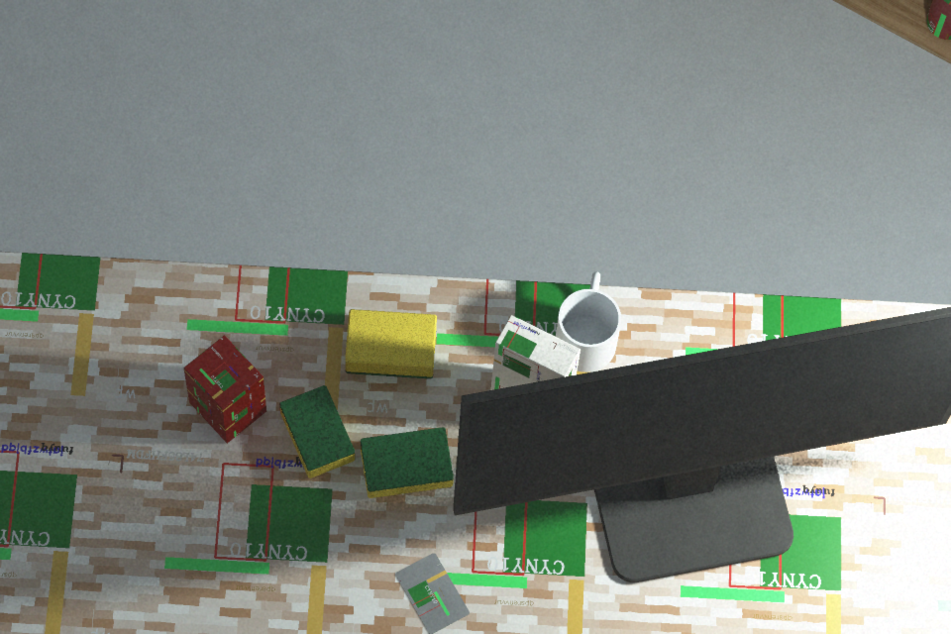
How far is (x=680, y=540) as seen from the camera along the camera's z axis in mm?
3456

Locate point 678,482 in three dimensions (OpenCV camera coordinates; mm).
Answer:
(237, 194, 3423)

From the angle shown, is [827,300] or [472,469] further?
[827,300]

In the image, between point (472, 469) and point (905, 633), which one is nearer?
point (472, 469)

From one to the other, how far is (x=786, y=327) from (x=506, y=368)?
380 mm

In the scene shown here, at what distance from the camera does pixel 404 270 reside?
4465 mm

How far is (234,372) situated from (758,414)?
24.43 inches

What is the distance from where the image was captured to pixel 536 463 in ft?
10.575

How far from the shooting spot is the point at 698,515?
3.469 meters

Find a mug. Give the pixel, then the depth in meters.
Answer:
(590, 325), 3.565 meters

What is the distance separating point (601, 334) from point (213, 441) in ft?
1.600

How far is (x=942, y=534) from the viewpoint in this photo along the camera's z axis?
11.416 ft

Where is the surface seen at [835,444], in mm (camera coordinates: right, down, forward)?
(416, 147, 3381)

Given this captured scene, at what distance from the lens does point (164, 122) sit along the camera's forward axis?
14.926 ft

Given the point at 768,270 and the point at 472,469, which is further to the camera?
the point at 768,270

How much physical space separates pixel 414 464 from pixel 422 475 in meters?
0.018

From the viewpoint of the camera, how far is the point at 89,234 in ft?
14.673

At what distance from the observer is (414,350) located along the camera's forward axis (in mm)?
3506
